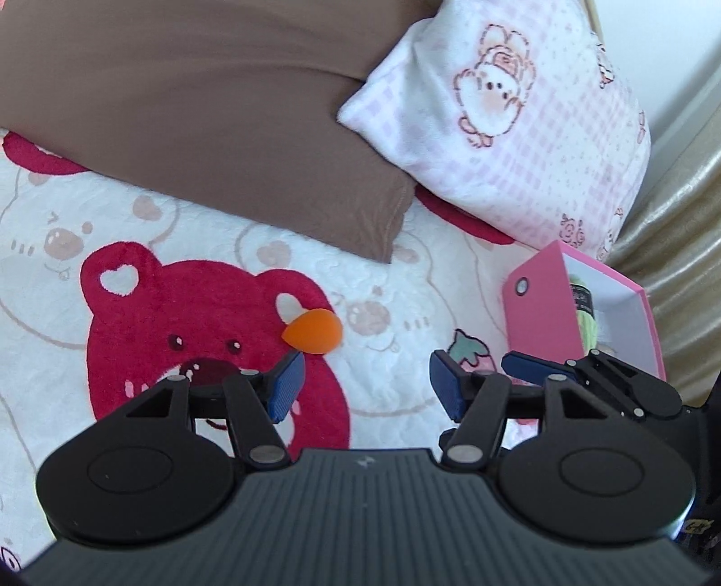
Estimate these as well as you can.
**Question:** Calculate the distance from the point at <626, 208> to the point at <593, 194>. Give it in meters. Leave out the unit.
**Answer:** 0.189

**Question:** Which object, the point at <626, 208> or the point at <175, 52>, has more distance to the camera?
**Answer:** point at <626, 208>

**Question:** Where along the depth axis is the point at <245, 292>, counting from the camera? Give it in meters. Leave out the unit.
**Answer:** 0.290

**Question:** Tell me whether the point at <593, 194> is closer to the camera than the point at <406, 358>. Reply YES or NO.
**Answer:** NO

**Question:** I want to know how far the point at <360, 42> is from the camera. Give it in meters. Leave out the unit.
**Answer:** 0.276

